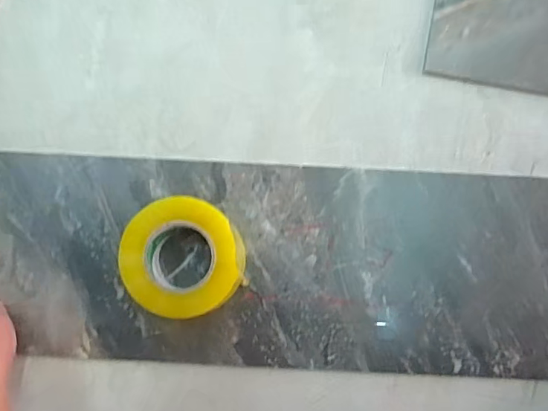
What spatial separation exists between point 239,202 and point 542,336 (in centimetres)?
41.7

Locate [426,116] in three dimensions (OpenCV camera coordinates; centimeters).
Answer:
(20.0, -11.3, 59.3)

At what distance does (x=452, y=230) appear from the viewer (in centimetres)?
55.5

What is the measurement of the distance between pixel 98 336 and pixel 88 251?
108mm

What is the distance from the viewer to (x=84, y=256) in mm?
591

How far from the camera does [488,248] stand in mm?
547

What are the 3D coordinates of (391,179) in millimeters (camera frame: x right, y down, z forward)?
(151, -30, 571)

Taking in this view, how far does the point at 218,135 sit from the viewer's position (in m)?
0.608

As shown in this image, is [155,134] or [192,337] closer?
[192,337]

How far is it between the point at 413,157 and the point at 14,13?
54.6 centimetres

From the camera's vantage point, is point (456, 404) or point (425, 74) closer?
point (456, 404)

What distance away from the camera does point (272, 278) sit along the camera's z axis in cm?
56.2

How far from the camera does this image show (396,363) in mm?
533

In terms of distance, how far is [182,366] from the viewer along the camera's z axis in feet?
1.858

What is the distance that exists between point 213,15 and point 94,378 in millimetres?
490

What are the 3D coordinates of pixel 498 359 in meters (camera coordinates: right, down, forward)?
(0.281, 0.192, 0.519)

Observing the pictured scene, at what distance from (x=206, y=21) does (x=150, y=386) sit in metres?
0.477

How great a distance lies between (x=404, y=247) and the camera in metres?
0.557

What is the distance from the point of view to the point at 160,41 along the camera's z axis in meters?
0.637

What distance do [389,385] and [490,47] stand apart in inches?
17.79

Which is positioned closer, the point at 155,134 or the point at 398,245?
the point at 398,245
